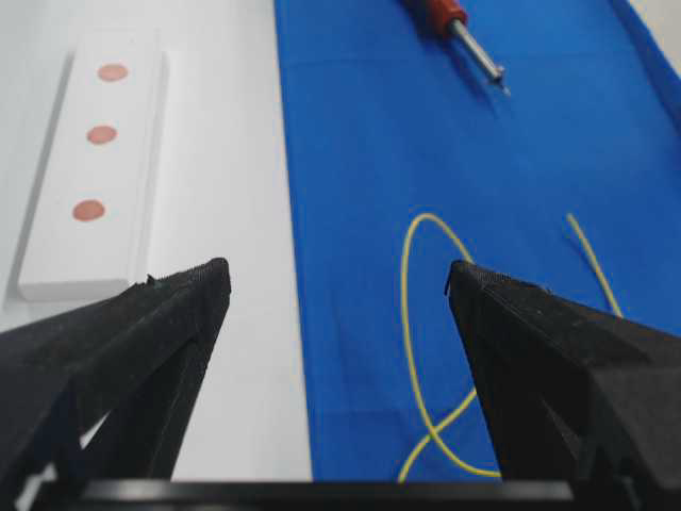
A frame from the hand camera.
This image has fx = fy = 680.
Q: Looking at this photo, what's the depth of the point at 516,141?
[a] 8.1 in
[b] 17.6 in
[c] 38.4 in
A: b
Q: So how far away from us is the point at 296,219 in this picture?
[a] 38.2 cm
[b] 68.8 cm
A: a
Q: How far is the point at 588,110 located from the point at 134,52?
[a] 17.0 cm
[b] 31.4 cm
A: b
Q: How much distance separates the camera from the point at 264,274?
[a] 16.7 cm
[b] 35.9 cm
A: b
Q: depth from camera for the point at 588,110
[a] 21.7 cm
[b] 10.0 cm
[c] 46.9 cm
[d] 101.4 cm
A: c
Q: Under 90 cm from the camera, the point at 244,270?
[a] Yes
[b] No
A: a
